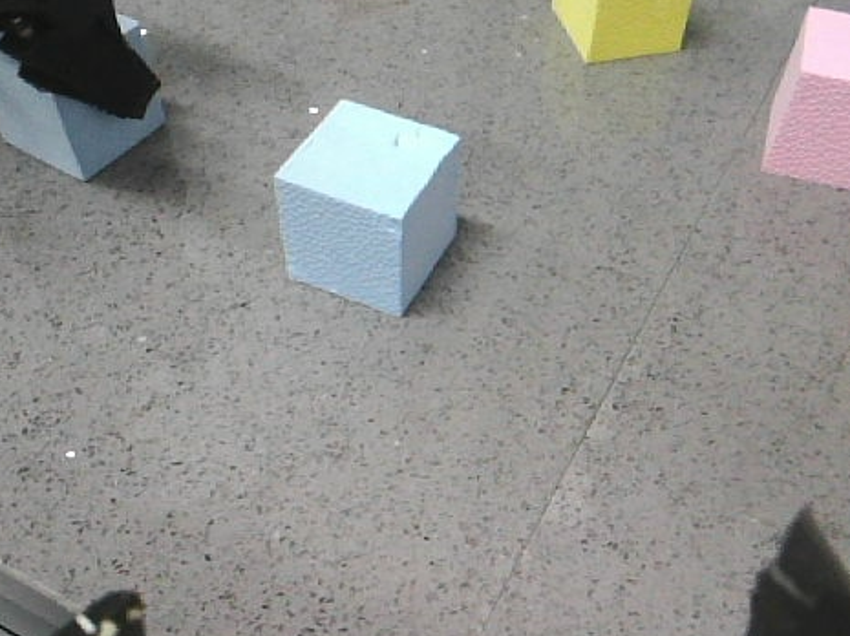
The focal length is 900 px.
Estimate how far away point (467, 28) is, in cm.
55.2
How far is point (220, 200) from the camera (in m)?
0.453
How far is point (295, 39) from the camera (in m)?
0.541
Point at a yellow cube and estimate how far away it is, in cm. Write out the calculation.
Pixel: (611, 22)
Opposite edges: (562, 23), (686, 23)
Size in the image = 686 - 562 = 124 px
Real size ≈ 7.2 cm
Depth = focal length · real size / size in the image = 900 · 7.2 / 124 = 52.3 cm
